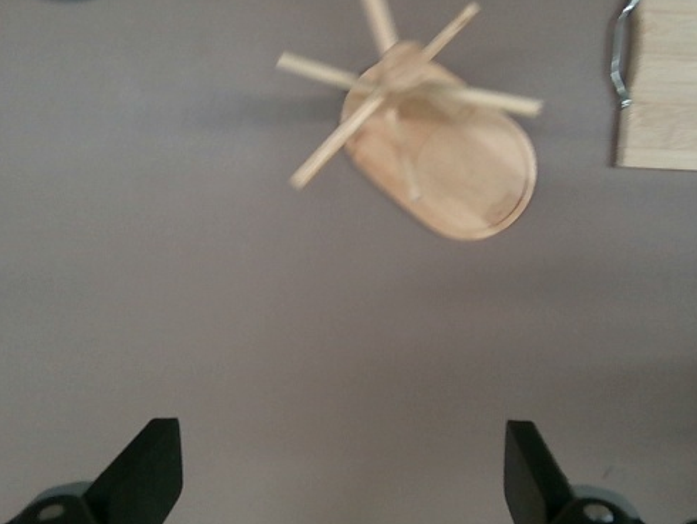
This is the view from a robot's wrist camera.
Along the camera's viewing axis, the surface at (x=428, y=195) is 572 millimeters out.
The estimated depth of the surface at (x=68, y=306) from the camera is 612 millimeters.
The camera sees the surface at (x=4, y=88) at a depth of 566 millimeters.
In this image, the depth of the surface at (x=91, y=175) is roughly 582 millimeters.
